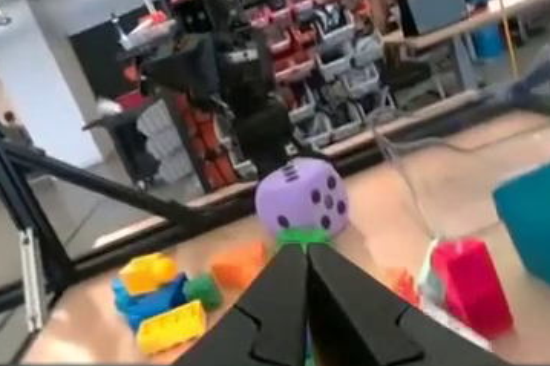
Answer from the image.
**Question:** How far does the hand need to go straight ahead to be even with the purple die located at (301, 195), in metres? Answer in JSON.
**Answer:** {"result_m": 0.40}

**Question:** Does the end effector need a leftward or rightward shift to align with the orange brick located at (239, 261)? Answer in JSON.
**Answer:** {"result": "left"}

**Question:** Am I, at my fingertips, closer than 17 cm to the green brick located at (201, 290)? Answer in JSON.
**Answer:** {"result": false}

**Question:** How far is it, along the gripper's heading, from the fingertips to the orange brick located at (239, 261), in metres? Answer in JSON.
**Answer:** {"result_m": 0.37}

